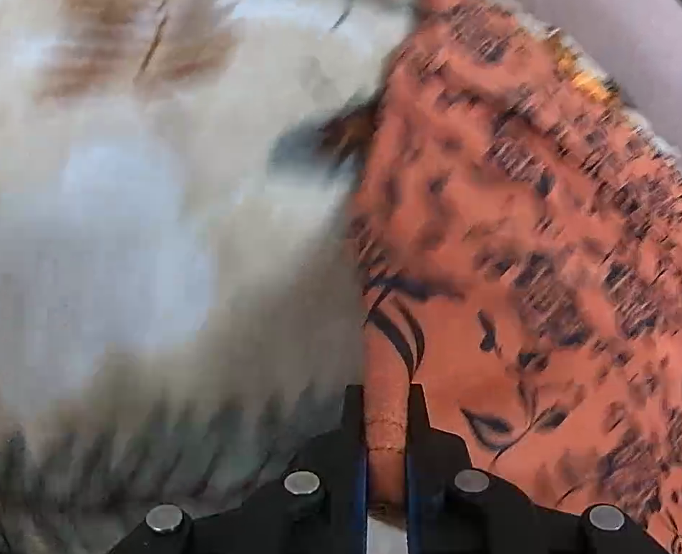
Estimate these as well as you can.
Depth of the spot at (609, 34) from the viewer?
Around 0.521 metres.
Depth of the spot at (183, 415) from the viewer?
Around 0.141 metres.
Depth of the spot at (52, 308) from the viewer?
Around 0.128 metres.
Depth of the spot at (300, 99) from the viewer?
Around 0.226 metres.
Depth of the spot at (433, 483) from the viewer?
Around 0.082 metres.
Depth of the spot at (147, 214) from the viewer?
Around 0.153 metres.
